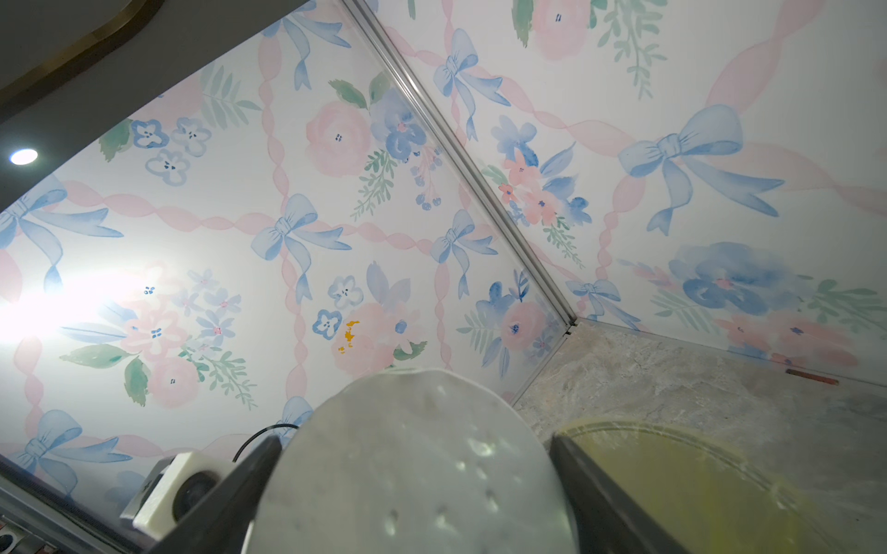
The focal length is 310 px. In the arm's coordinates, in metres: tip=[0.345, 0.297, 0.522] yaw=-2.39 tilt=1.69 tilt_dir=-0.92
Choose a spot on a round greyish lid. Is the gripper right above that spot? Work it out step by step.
Round greyish lid: pixel (408, 470)
Spot straight below the gripper: (426, 454)
Offset right in the picture ≈ 0.003 m
Offset up in the picture ≈ -0.017 m
Picture right, in the arm's axes = (cos(yaw), sin(yaw)) = (cos(-2.39), sin(-2.39)) = (-0.731, -0.683)
Picture up, in the arm's axes = (-sin(yaw), cos(yaw)) = (0.683, -0.731)
Move = offset right · picture right + offset up · picture up = 0.003 · (-0.731, -0.683) + (-0.017) · (0.683, -0.731) = (-0.014, 0.010) m
Goal = tip + move = (0.345, 0.297) + (-0.014, 0.010) = (0.331, 0.307) m
Distance to move = √((-0.014)² + 0.010²) = 0.017 m
Lined up (within 0.02 m)? 0.017 < 0.02, so yes
